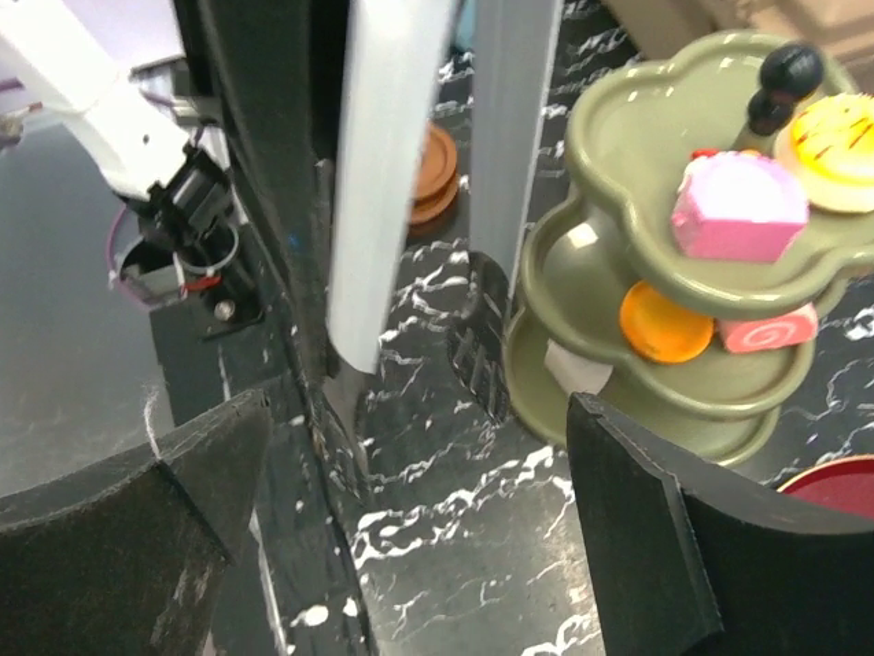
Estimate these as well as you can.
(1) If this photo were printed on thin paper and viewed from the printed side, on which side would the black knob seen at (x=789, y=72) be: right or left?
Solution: Right
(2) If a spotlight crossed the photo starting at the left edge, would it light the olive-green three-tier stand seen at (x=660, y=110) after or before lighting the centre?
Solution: After
